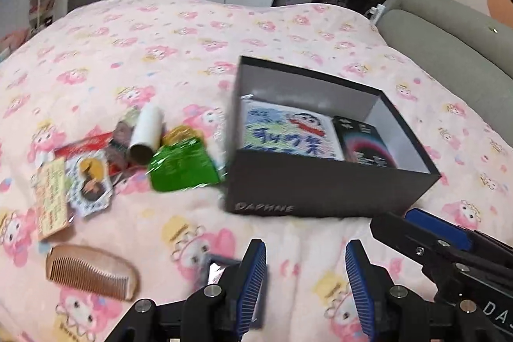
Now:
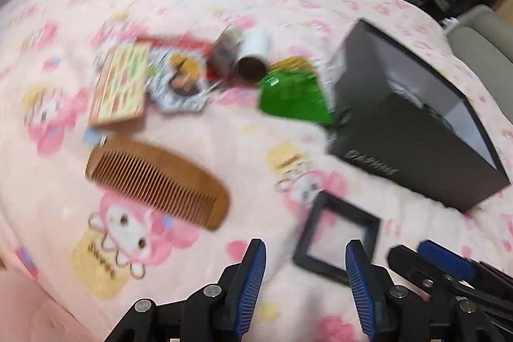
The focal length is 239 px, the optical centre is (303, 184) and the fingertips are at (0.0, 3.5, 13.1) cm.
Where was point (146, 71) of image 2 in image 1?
[65, 184]
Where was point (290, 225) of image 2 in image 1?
[184, 288]
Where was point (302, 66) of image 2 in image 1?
[183, 135]
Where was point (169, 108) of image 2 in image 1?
[85, 213]
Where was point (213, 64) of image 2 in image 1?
[113, 159]
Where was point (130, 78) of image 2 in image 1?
[55, 194]
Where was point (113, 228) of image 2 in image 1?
[71, 311]
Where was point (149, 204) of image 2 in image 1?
[88, 290]
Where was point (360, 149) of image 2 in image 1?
[245, 200]
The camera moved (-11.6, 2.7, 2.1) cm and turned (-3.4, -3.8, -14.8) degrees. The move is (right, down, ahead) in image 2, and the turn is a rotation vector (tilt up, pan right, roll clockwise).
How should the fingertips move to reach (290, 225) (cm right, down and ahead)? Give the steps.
In image 1: (184, 288)
Lens distortion: too large to triangulate
Estimated depth ≈ 19.9 cm
Right of the camera = (x − centre x) × depth ÷ focal length = (290 − 303) × 19.9 ÷ 239 = -1.1 cm
Down from the camera = (y − centre y) × depth ÷ focal length = (225 − 184) × 19.9 ÷ 239 = 3.4 cm
Offset = (right, down, depth) − fingertips = (-1.1, 3.4, 19.9) − (0.0, 3.5, 13.1) = (-1.1, -0.1, 6.8) cm
Between the fingers? no
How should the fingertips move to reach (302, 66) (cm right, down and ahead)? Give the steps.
In image 1: (183, 135)
Lens distortion: too large to triangulate
Estimated depth ≈ 26.8 cm
Right of the camera ≈ -0.2 cm
Down from the camera ≈ -14.5 cm
Offset = (right, down, depth) − fingertips = (-0.2, -14.5, 26.8) − (0.0, 3.5, 13.1) = (-0.2, -18.0, 13.7) cm
Between the fingers? no
